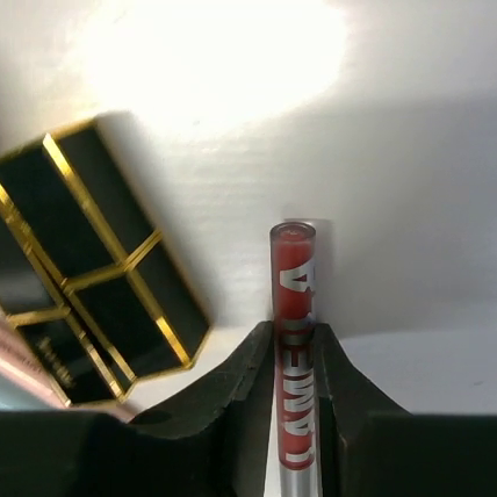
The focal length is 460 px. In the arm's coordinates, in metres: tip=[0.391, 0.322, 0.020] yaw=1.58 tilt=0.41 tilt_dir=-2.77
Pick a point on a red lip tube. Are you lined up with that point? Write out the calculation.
Red lip tube: pixel (292, 290)
Going straight down, the gripper lands at: (294, 333)
Offset right in the picture ≈ 0.001 m
Offset up in the picture ≈ 0.020 m
Picture right, in the arm's axes = (cos(yaw), sin(yaw)) = (cos(1.58), sin(1.58)) = (-0.009, 1.000)
Picture up, in the arm's axes = (-sin(yaw), cos(yaw)) = (-1.000, -0.009)
Move = offset right · picture right + offset up · picture up = 0.001 · (-0.009, 1.000) + 0.020 · (-1.000, -0.009) = (-0.020, 0.001) m
Goal = tip + move = (0.391, 0.322) + (-0.020, 0.001) = (0.371, 0.323) m
Length of the move = √((-0.020)² + 0.001²) = 0.02002 m
Lined up (within 0.02 m)? 0.02002 ≥ 0.02, so no
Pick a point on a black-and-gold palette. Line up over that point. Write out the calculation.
Black-and-gold palette: pixel (81, 257)
Going straight down, the gripper lands at: (294, 333)
Offset right in the picture ≈ -0.054 m
Offset up in the picture ≈ 0.033 m
Picture right, in the arm's axes = (cos(yaw), sin(yaw)) = (cos(1.58), sin(1.58)) = (-0.009, 1.000)
Picture up, in the arm's axes = (-sin(yaw), cos(yaw)) = (-1.000, -0.009)
Move = offset right · picture right + offset up · picture up = -0.054 · (-0.009, 1.000) + 0.033 · (-1.000, -0.009) = (-0.033, -0.054) m
Goal = tip + move = (0.391, 0.322) + (-0.033, -0.054) = (0.358, 0.268) m
Length of the move = √((-0.033)² + (-0.054)²) = 0.063 m
Lined up before the move (within 0.02 m)? 0.063 ≥ 0.02, so no
